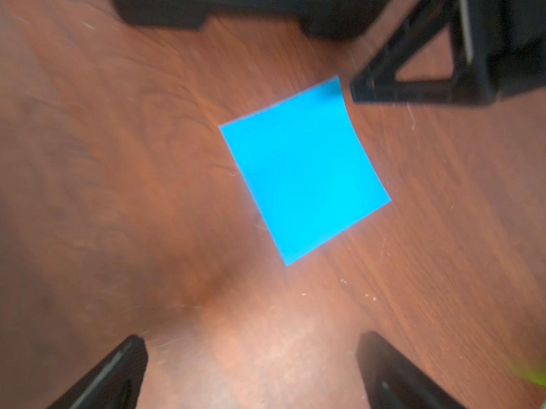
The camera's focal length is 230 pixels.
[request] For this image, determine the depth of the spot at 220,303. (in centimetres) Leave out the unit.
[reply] 15.9
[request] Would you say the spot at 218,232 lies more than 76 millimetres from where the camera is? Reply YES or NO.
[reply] YES.
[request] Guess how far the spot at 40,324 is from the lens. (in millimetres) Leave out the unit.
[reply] 124
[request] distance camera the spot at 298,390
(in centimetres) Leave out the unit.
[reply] 16.5
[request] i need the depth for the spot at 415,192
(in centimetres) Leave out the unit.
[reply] 23.6
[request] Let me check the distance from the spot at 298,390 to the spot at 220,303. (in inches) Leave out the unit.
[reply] 3.2
